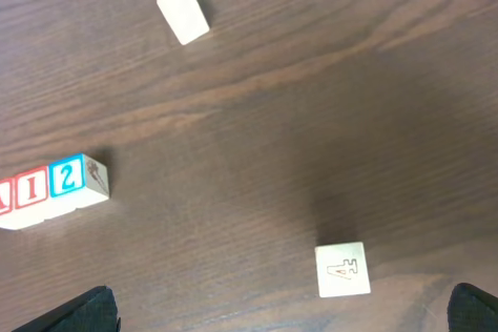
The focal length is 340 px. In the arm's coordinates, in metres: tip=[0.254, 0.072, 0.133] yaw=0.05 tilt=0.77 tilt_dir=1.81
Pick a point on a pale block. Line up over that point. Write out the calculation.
Pale block: pixel (343, 269)
Going straight down, the gripper lands at: (316, 307)
Gap right in the picture ≈ 0.018 m
Gap up in the picture ≈ 0.022 m
Picture right, in the arm's axes = (cos(yaw), sin(yaw)) = (cos(0.05), sin(0.05)) = (0.999, 0.050)
Picture up, in the arm's axes = (-sin(yaw), cos(yaw)) = (-0.050, 0.999)
Move = gap right × picture right + gap up × picture up = 0.018 × (0.999, 0.050) + 0.022 × (-0.050, 0.999) = (0.017, 0.023) m
Goal = tip + move = (0.254, 0.072) + (0.017, 0.023) = (0.271, 0.095) m
Length of the move = √(0.017² + 0.023²) = 0.029 m
Lined up already (within 0.02 m)? 0.029 ≥ 0.02, so no
